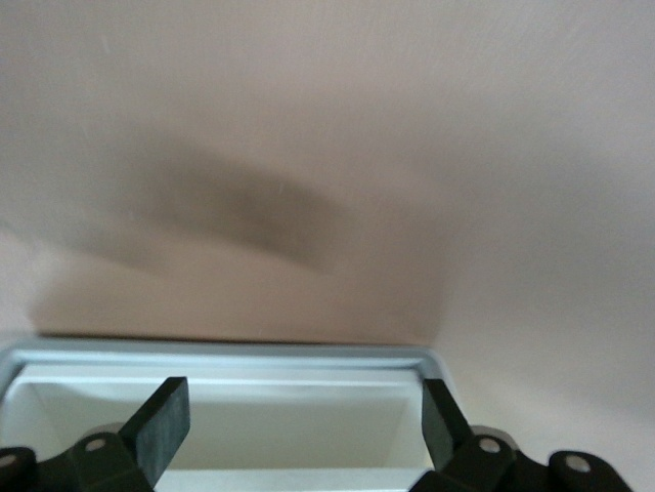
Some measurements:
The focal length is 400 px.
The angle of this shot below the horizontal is 55 deg.
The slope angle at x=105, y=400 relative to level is 2 deg.
